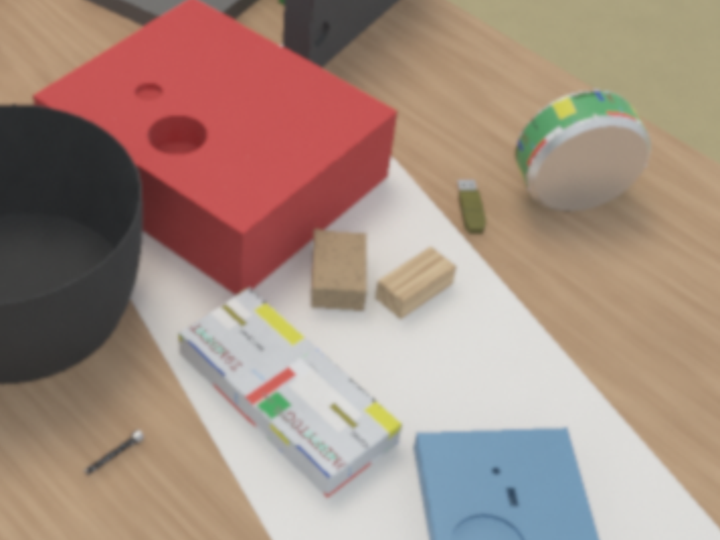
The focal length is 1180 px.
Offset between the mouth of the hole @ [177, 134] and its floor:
24 millimeters
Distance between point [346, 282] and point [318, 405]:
98 millimeters
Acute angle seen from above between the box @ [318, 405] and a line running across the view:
46 degrees
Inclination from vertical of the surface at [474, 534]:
90 degrees
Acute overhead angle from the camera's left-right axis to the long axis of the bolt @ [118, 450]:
45 degrees
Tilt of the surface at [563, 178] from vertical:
0 degrees
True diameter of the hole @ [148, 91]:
20 millimeters
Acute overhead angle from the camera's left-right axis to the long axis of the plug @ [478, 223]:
85 degrees
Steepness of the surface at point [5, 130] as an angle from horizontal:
88 degrees
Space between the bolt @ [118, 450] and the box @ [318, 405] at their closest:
55 millimeters
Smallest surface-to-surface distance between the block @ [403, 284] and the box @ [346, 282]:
6 millimeters
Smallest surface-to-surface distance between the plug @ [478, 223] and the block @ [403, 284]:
41 millimeters
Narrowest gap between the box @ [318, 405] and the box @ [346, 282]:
30 millimeters
